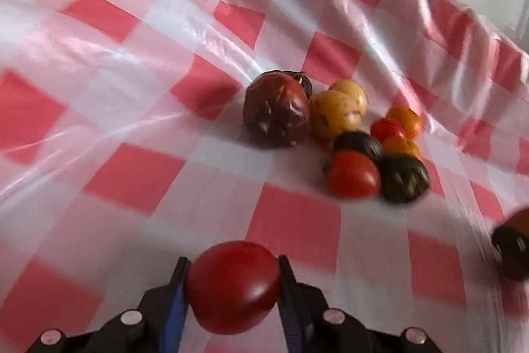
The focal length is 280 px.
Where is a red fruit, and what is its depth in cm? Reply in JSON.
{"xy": [234, 281], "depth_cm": 9.7}
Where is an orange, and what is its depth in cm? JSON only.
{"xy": [409, 120], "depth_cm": 23.0}
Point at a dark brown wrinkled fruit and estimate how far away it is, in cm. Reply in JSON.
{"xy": [276, 114], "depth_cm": 18.2}
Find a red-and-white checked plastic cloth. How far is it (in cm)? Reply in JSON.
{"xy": [61, 143], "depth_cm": 16.7}
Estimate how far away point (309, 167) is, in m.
0.204
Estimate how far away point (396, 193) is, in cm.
17.6
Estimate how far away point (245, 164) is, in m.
0.198
